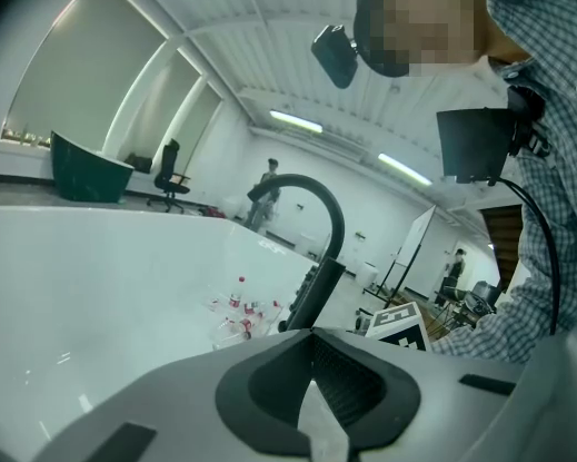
[INFO] camera range gap the spot at pixel column 201, row 194 over the spot at pixel column 401, row 111: 239 centimetres
[INFO] the spot at pixel column 341, row 286 depth estimate: 336 centimetres
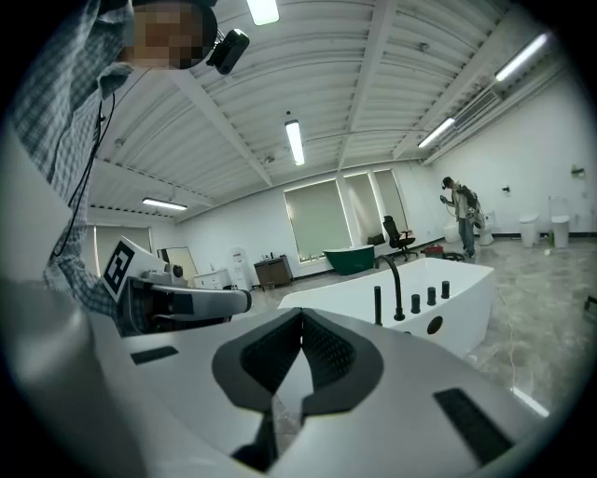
[INFO] camera range gap the spot at pixel column 218, row 218 over the spot at pixel column 376, row 131: 192 centimetres
[INFO] the spot at pixel column 381, row 238 depth estimate: 408 centimetres
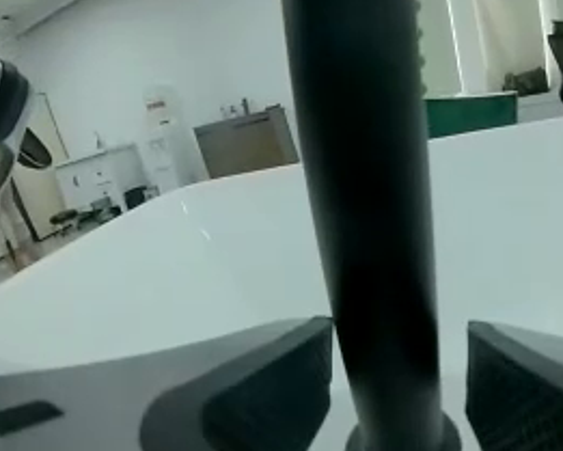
[INFO] camera range gap the spot at pixel column 145, row 89 over the spot at pixel column 447, row 70: 93 centimetres
[INFO] the spot at pixel column 195, row 292 depth estimate: 88 centimetres
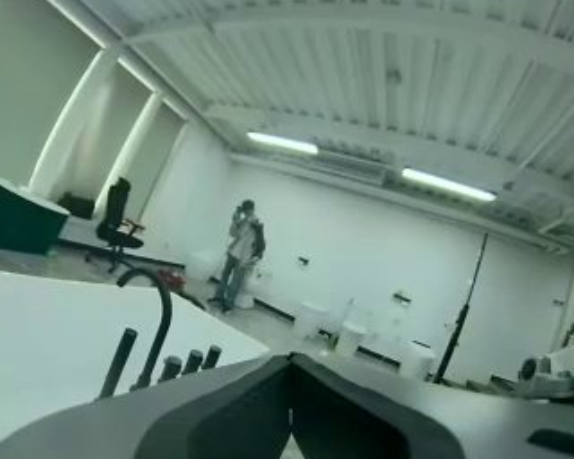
[INFO] camera range gap the spot at pixel column 390, row 192 over the spot at pixel column 27, row 264: 241 centimetres
[INFO] the spot at pixel column 140, row 121 depth estimate: 401 centimetres
